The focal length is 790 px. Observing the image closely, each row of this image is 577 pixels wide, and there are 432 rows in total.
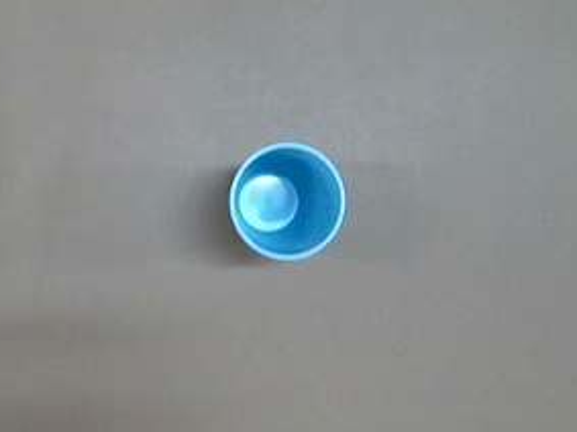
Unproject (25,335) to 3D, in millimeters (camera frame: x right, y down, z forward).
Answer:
(-214, 97, 616)

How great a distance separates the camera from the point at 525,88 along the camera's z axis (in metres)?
0.67

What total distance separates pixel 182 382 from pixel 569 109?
379 millimetres

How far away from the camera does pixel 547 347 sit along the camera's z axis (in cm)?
67.6

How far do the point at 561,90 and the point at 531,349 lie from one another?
20.9cm

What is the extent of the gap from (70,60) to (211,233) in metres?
0.18

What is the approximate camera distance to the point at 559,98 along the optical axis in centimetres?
67.3

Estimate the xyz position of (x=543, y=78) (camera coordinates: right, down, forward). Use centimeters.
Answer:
(19.8, -10.7, 67.0)

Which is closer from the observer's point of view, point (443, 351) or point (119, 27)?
point (119, 27)

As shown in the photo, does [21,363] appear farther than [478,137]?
No

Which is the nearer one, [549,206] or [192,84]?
[192,84]

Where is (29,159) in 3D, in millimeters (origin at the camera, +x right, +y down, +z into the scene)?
(-207, -46, 615)

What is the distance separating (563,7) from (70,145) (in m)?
0.40

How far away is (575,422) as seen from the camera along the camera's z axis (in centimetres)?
68.0

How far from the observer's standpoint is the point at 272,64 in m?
0.64

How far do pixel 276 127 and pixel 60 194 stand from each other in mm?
181

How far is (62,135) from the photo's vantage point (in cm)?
61.9

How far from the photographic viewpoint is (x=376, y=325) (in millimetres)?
656

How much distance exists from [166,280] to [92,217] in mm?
78

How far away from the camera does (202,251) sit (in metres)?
0.64

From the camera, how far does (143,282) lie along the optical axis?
0.63 m
